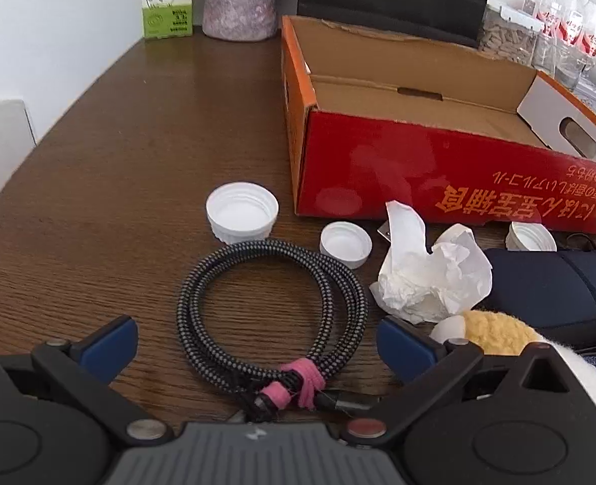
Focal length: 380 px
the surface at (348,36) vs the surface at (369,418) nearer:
the surface at (369,418)
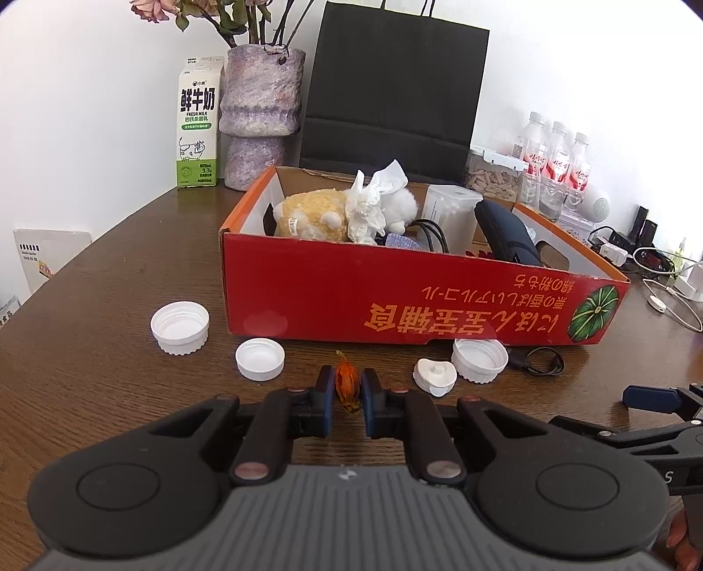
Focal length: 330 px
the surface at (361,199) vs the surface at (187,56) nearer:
the surface at (361,199)
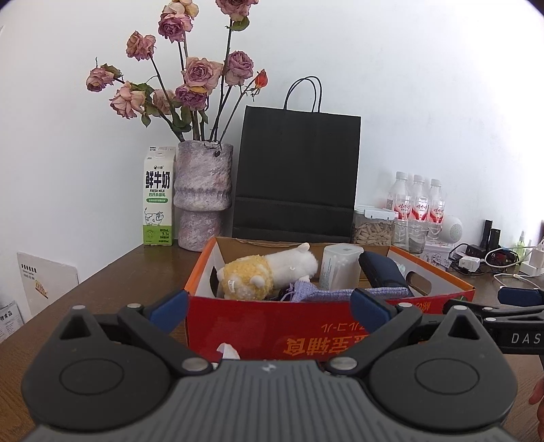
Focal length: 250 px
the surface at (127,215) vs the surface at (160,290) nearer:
the surface at (160,290)
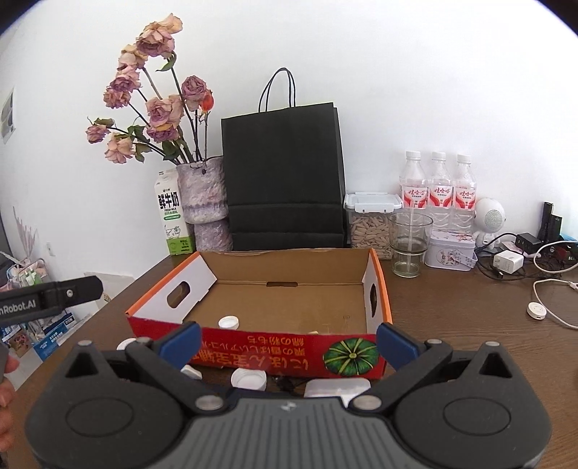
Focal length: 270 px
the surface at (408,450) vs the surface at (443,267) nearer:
the surface at (408,450)
